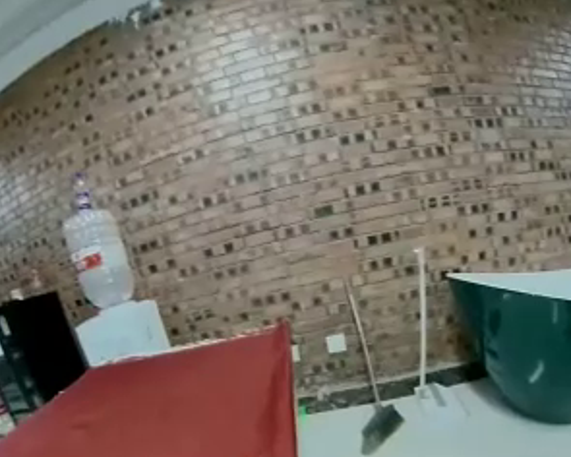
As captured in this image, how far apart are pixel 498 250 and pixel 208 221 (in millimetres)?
1526

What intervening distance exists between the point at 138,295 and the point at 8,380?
0.893m

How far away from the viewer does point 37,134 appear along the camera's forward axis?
145.1cm

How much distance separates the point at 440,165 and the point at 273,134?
2.705 ft

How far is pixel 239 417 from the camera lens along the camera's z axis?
354mm

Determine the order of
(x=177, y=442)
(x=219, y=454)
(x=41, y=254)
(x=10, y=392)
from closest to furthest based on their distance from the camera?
(x=219, y=454) → (x=177, y=442) → (x=10, y=392) → (x=41, y=254)

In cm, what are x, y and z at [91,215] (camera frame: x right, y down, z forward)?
(-83.9, -10.0, 116.0)

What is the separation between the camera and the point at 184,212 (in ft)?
4.760

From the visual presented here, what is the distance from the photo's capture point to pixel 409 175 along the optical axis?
4.832ft

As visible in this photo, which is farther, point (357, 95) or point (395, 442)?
point (357, 95)

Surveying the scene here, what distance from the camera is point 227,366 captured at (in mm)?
547

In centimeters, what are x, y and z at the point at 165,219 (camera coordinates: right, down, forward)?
(-60.3, -6.5, 144.9)

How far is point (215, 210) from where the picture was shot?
1.454 m

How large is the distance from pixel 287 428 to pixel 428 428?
1.238 metres

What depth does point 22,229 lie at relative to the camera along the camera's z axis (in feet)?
4.722

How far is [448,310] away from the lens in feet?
4.784

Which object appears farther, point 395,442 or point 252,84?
point 252,84

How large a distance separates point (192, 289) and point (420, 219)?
3.949 ft

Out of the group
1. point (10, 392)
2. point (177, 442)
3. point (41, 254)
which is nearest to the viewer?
point (177, 442)

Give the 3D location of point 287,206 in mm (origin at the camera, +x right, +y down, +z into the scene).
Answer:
(10, -107, 1459)

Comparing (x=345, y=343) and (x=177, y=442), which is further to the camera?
(x=345, y=343)

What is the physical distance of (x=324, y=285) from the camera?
145.2 centimetres

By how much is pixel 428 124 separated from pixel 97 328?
1834mm
